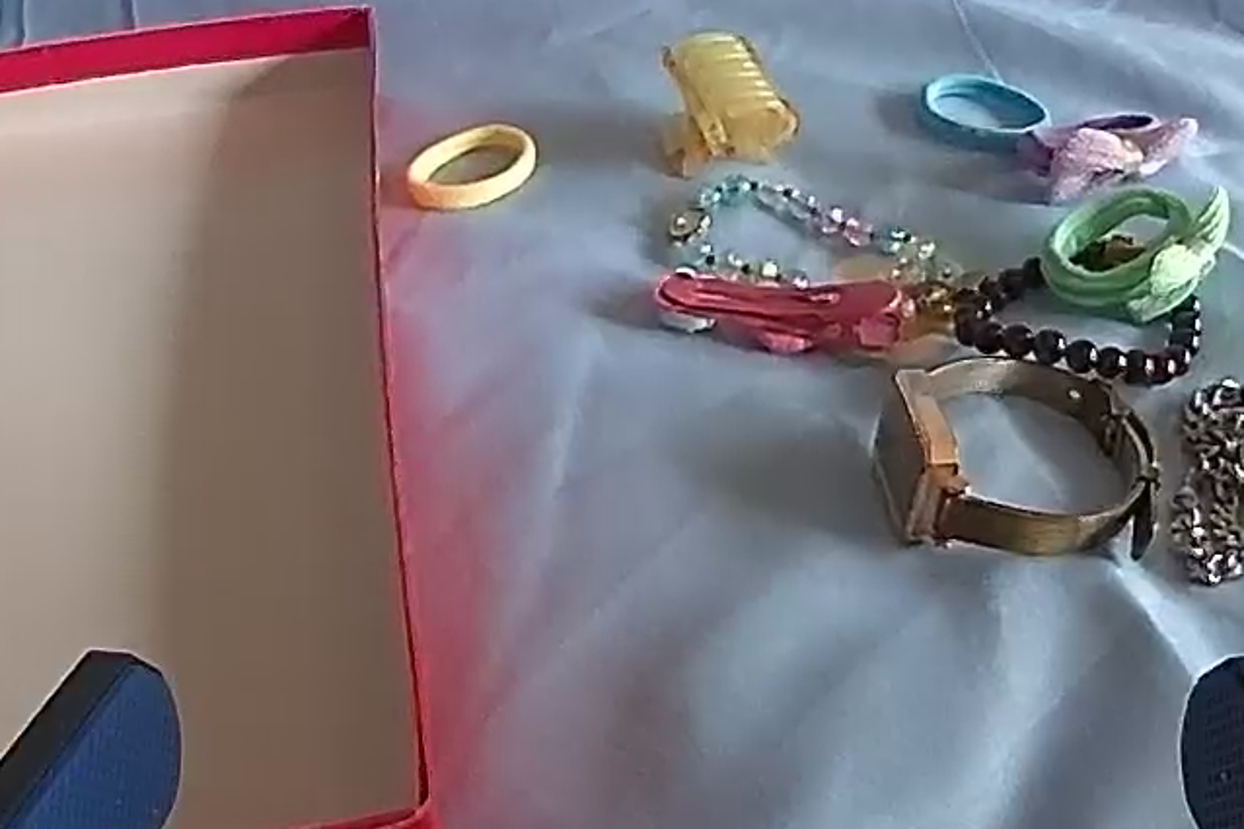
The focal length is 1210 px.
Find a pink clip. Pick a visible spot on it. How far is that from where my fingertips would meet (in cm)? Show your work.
Where the fingertips would meet: at (681, 635), depth ≈ 13.1 cm
Pink clip: at (840, 312), depth ≈ 27.9 cm
Ahead = object depth - fingertip depth = 27.9 - 13.1 = 14.8 cm
Right of the fingertips ≈ 3.7 cm
Down from the fingertips ≈ -3.7 cm
Straight-line distance = sqrt(ahead^2 + right^2 + down^2) = sqrt(14.8^2 + 3.7^2 + (-3.7)^2) = 15.7 cm
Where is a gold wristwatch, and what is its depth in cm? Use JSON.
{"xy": [927, 497], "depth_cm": 22.6}
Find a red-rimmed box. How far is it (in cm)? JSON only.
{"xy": [18, 364], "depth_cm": 27.5}
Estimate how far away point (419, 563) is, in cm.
23.1
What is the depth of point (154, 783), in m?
0.098
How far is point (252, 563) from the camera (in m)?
0.232
